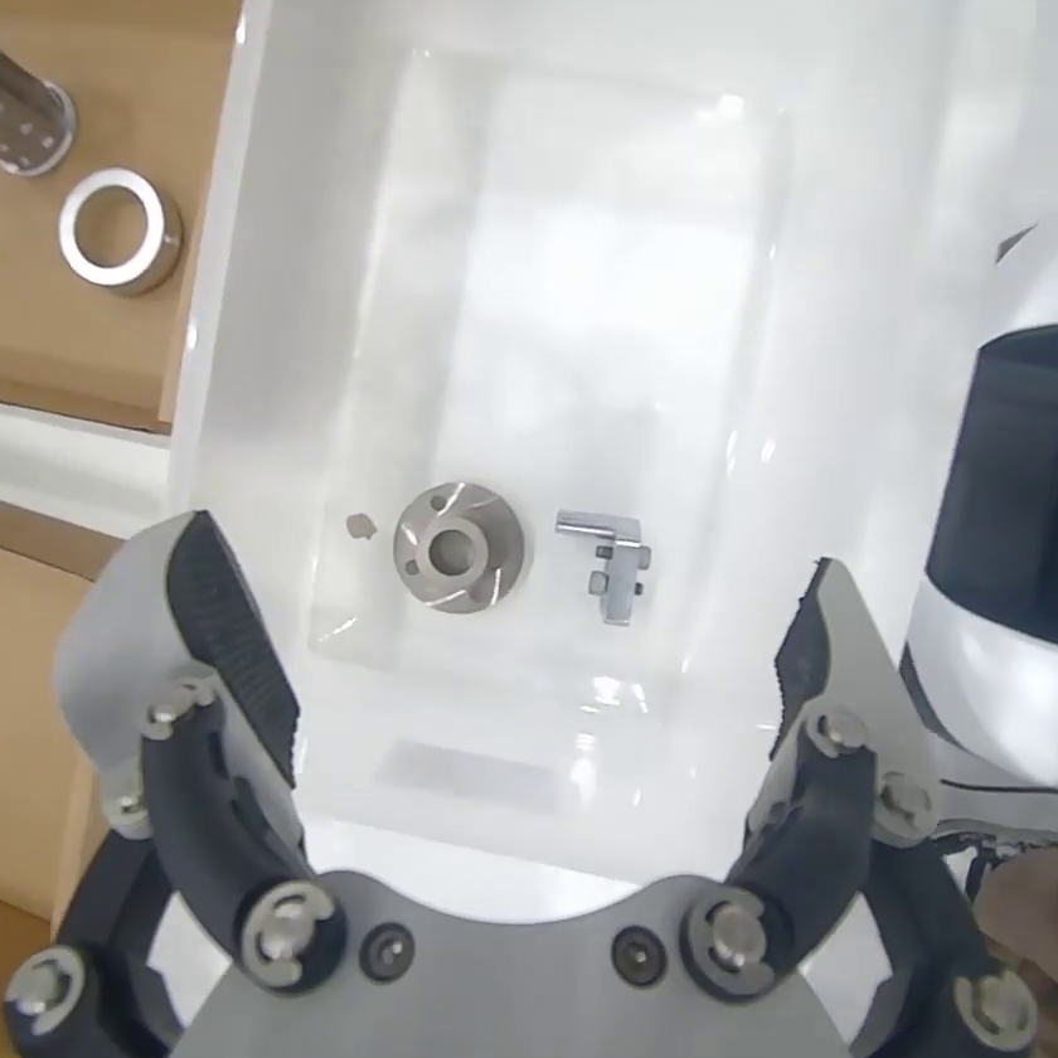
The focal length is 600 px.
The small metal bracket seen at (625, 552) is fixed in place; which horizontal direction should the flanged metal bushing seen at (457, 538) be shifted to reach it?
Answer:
right
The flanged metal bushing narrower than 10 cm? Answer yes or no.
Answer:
Yes.
